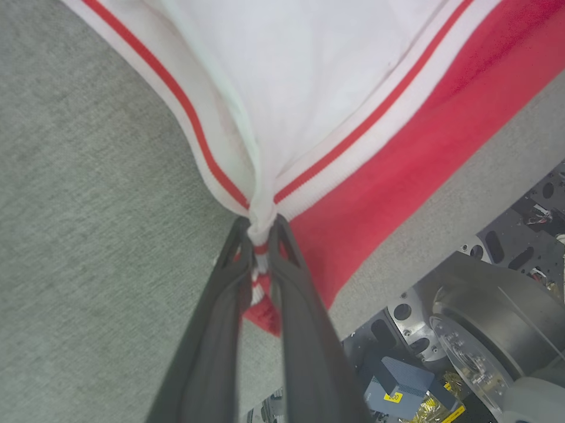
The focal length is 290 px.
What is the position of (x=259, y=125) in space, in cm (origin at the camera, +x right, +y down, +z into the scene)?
(-0.8, -3.2, 10.6)

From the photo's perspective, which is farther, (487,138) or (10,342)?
(487,138)

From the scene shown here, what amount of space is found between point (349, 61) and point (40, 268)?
0.143m

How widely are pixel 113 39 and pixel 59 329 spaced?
4.48 inches

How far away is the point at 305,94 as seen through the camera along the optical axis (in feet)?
0.355

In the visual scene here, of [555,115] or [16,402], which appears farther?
[555,115]

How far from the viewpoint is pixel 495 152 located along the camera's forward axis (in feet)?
0.464

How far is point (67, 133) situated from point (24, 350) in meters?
0.093

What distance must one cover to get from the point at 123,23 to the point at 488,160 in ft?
0.547

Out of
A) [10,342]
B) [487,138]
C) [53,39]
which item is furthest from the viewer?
[487,138]

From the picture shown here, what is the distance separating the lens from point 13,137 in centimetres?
9.1

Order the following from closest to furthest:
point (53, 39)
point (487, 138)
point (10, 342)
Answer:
1. point (53, 39)
2. point (10, 342)
3. point (487, 138)

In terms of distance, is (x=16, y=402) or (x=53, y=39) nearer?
(x=53, y=39)

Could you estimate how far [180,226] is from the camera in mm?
113

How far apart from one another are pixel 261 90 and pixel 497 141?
119mm

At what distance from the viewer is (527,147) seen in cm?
14.5

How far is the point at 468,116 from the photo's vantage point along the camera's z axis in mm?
126

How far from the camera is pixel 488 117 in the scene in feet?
0.423

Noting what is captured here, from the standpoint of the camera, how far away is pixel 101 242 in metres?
0.107

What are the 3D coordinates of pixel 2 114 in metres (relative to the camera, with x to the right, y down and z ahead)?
(-0.094, -0.032, 0.088)

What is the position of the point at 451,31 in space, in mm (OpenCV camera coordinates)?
(71, -75, 116)

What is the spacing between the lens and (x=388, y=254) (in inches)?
5.64

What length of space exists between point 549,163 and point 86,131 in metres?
0.221
